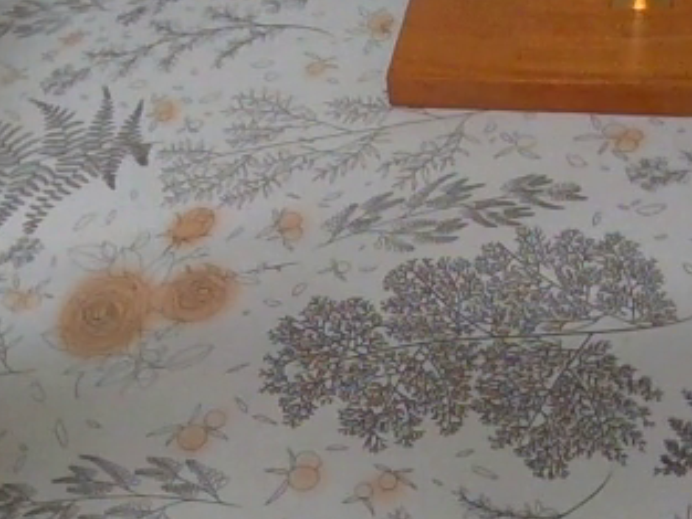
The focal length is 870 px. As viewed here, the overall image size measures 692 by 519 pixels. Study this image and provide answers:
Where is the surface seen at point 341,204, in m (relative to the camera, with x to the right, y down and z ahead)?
(-0.003, -0.023, 0.381)

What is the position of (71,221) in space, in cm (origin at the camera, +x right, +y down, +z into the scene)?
(-13.0, -1.8, 40.5)

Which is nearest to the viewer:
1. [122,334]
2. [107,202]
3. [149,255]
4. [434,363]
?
[434,363]

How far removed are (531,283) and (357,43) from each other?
171 mm

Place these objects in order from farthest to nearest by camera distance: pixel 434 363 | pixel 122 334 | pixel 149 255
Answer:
1. pixel 149 255
2. pixel 122 334
3. pixel 434 363

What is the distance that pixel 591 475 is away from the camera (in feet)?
0.95

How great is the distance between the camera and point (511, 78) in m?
0.39

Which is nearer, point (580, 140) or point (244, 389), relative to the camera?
point (244, 389)

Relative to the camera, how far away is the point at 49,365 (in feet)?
1.17

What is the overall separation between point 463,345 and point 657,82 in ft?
0.47

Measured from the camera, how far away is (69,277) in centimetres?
38.3

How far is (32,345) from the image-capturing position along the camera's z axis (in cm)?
36.3

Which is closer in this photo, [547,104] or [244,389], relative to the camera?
[244,389]

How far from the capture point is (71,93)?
0.46 metres

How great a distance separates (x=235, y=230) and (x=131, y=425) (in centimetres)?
10.0

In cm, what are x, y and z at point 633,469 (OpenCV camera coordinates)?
(9.5, 7.0, 28.8)

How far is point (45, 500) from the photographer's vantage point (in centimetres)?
31.6

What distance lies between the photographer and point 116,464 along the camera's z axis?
0.32 metres

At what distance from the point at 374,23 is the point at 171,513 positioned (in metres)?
0.27

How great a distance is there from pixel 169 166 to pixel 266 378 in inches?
5.25

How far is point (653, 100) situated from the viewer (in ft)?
1.23

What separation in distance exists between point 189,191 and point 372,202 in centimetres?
8.8
